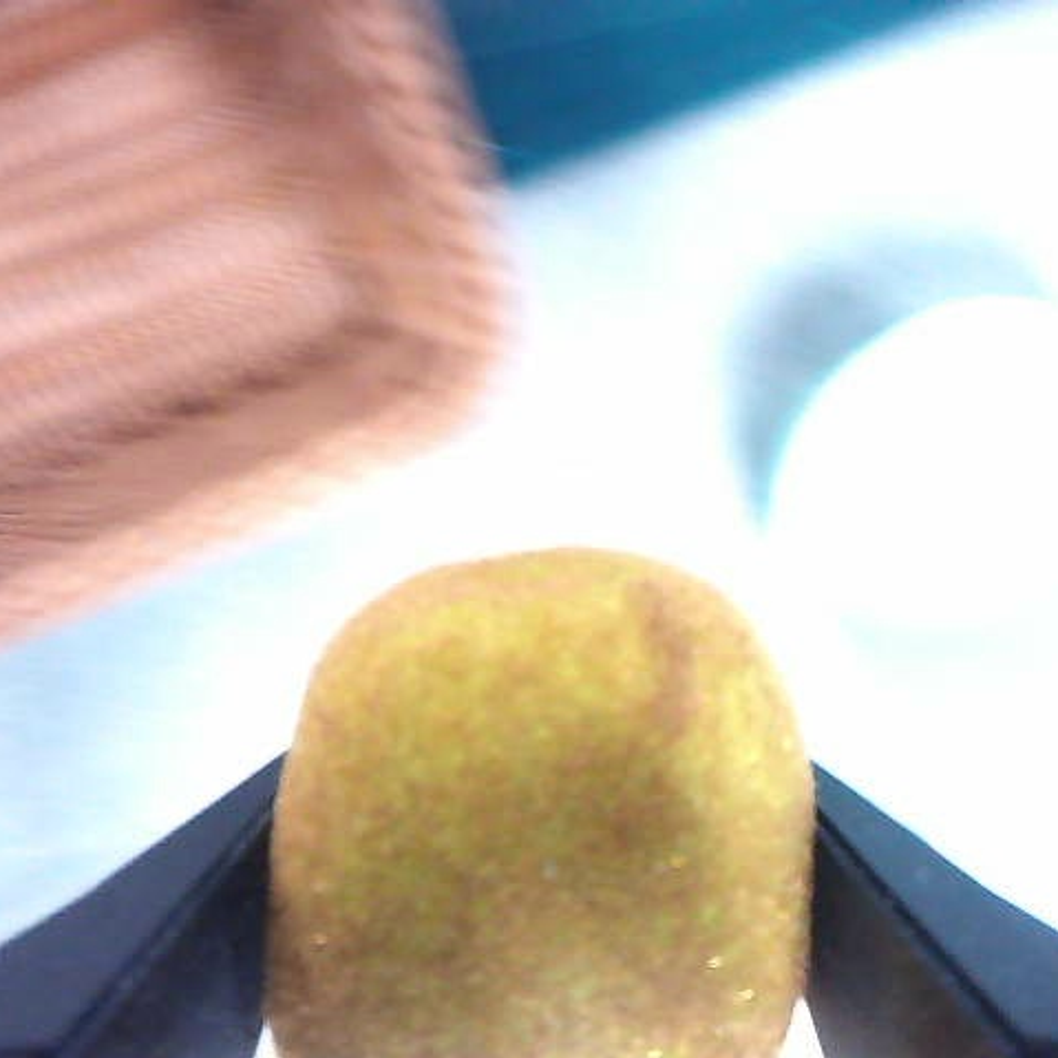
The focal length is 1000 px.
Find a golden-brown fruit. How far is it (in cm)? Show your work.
Position in the image: (548, 805)
Opposite edges: (279, 805), (811, 805)
Size in the image = 811 - 279 = 532 px
True size ≈ 4.9 cm
Distance = focal length · true size / size in the image = 1000 · 4.9 / 532 = 9.2 cm
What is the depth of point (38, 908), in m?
0.322
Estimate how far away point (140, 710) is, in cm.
31.5
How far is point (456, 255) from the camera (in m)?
0.238
